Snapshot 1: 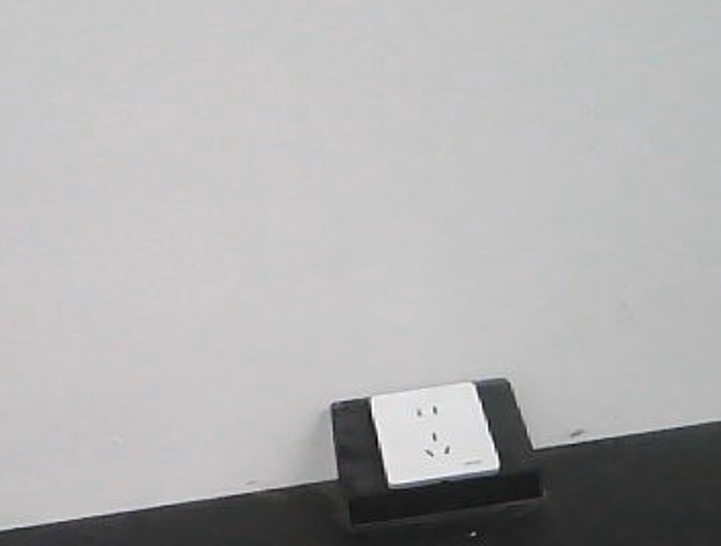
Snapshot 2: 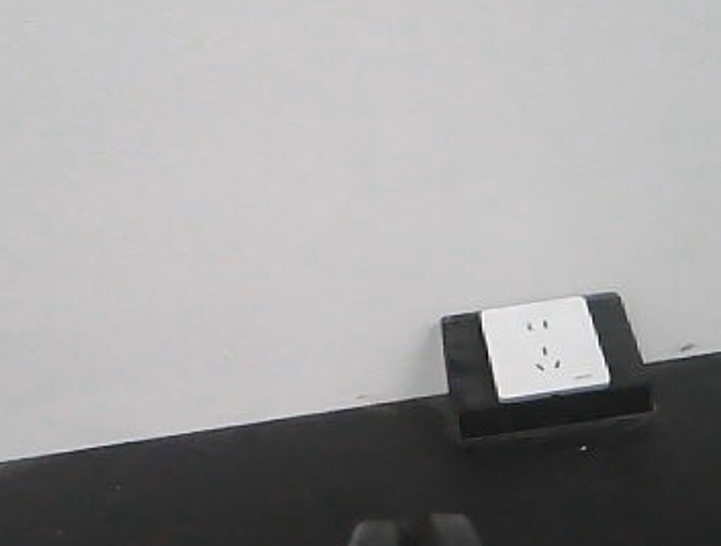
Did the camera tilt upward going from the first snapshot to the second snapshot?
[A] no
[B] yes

[A] no

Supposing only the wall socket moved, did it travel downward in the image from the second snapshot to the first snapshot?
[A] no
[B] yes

[B] yes

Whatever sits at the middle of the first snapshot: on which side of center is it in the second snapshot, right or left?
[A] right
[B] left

[A] right

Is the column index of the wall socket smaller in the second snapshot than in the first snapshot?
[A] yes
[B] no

[B] no

